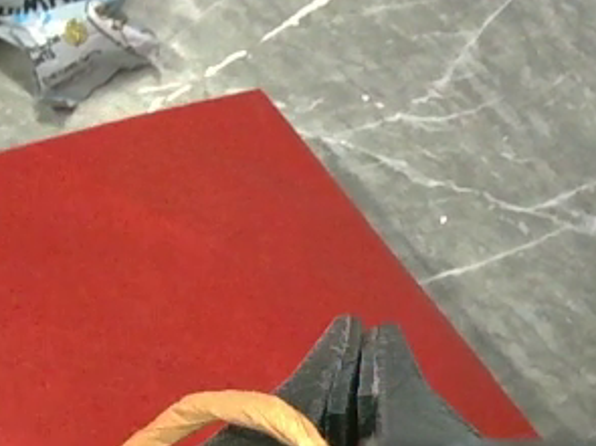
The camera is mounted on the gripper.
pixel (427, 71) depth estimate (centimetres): 52
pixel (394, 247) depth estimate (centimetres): 48
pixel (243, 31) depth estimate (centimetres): 51
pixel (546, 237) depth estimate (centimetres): 50
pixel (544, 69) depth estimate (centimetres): 54
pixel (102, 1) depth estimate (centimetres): 47
